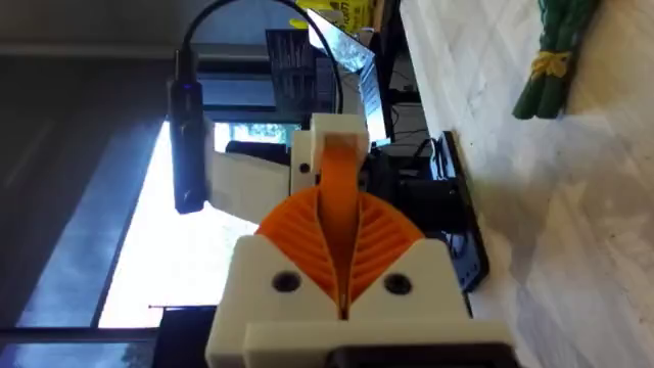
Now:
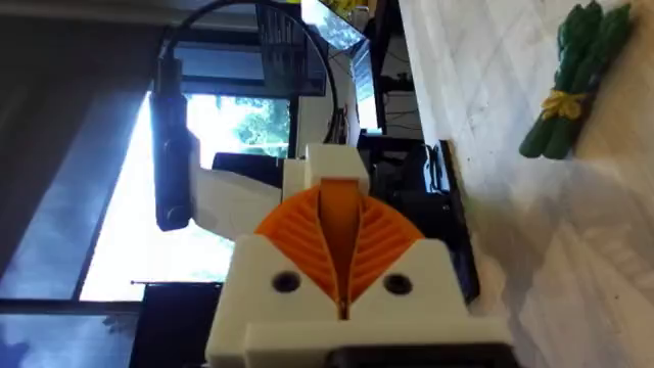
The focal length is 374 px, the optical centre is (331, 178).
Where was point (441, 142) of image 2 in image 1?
[445, 133]
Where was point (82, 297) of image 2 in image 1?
[100, 325]
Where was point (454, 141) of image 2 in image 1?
[457, 130]
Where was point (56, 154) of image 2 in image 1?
[77, 185]
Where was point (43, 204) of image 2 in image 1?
[64, 234]
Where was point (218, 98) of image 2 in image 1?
[232, 127]
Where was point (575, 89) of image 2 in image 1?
[560, 48]
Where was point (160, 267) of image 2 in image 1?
[177, 293]
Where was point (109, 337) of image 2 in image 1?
[127, 365]
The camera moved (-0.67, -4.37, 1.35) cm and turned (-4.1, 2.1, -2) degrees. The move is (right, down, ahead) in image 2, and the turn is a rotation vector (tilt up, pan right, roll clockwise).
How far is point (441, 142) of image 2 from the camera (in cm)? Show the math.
Same point in image 1: (445, 133)
Lens distortion: small
Corrected for the turn = (445, 133) rotated by (4.1, -2.1, 2) degrees = (433, 110)
Parallax in y = 110 - 142 = -32 px
Pixels from centre = 110 - 178 = -68 px
Depth = (focal length * move down - pixels from centre * move ahead) / parallax = (374 * (-4.37) - (-68) * 1.35) / (-32) = (-1634.38 - (-91.8)) / (-32) = -1542.58 / (-32) = 48.2 cm
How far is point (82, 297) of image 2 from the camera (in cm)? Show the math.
Same point in image 1: (100, 325)
Lens distortion: small
Corrected for the turn = (100, 325) rotated by (4.1, -2.1, 2) degrees = (82, 290)
Parallax in y = 290 - 297 = -7 px, too small to triangulate
Depth: about 231.8 cm
